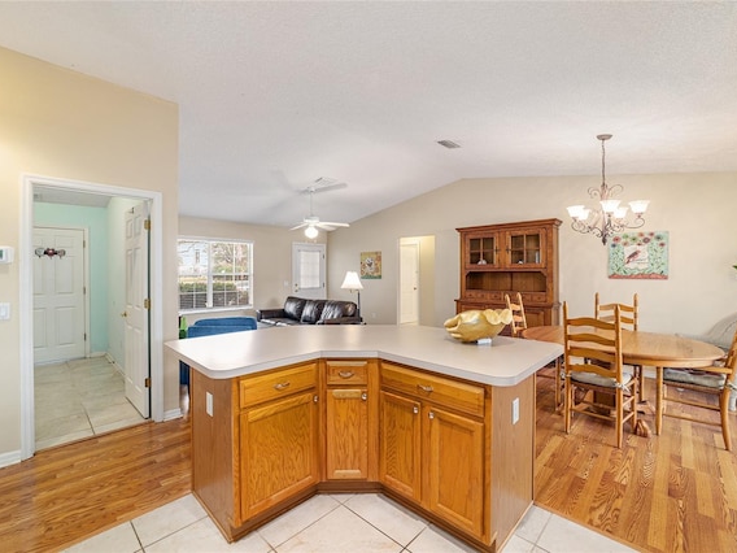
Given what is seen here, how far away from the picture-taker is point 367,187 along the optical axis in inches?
231

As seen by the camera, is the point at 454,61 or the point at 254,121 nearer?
the point at 454,61

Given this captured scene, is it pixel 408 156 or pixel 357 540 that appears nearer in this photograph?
pixel 357 540

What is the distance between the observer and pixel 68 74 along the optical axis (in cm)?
261

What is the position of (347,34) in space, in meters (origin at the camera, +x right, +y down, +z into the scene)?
(-0.13, -1.46, 2.18)

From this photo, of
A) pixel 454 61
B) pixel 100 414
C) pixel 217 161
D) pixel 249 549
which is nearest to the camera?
pixel 249 549

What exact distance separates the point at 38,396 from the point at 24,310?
1.82 metres

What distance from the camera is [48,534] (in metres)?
1.80

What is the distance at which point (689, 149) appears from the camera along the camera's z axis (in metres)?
3.53

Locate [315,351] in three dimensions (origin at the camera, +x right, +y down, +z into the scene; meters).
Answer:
(-0.29, 0.41, 2.00)

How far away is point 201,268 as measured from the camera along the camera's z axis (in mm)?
6743

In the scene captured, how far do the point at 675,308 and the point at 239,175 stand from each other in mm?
5603

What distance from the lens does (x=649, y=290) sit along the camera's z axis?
4.48m

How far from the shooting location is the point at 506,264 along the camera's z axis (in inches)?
205

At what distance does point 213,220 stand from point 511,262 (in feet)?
17.2

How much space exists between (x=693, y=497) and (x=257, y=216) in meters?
6.58

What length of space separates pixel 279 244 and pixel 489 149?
4.88 meters

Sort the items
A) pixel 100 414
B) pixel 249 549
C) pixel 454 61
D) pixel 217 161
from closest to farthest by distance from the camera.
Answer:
1. pixel 249 549
2. pixel 454 61
3. pixel 100 414
4. pixel 217 161

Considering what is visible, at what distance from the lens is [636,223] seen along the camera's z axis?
4.50 m

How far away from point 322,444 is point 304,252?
6.38 m

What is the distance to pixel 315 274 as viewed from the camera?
8.37 m

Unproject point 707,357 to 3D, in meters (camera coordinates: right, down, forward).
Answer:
(2.33, 0.56, 2.54)

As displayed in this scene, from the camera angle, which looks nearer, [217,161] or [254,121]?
[254,121]
